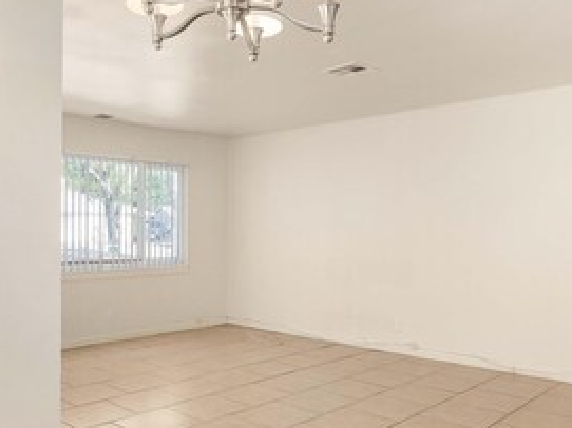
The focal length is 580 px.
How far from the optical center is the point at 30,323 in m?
2.79

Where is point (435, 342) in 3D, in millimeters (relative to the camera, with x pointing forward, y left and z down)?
(5857, -1457, 1287)

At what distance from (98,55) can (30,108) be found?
1382 mm

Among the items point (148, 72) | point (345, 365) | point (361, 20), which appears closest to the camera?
point (361, 20)

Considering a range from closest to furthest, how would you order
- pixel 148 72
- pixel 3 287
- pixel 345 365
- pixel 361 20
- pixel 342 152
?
1. pixel 3 287
2. pixel 361 20
3. pixel 148 72
4. pixel 345 365
5. pixel 342 152

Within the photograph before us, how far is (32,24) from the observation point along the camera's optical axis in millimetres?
2819

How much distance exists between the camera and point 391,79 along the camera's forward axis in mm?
4832

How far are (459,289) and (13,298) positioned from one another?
166 inches

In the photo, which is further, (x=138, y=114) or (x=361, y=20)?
(x=138, y=114)

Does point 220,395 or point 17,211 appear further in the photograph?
point 220,395

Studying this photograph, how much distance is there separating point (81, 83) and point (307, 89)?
1.91 meters

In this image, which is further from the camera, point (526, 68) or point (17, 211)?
point (526, 68)

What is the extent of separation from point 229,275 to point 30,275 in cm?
517

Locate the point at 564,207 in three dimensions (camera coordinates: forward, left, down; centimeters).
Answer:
(514, -232, -4)

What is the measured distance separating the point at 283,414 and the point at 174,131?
421 centimetres

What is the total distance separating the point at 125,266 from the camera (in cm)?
678

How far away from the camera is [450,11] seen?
3.36m

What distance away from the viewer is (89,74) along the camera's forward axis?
14.8 ft

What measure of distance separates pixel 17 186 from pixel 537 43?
3305 millimetres

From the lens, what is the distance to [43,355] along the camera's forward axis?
2.83 metres

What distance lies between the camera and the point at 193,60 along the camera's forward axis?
4.15 meters

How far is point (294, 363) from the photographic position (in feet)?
18.4

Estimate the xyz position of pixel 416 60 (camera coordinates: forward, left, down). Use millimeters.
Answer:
(4302, -910, -1088)
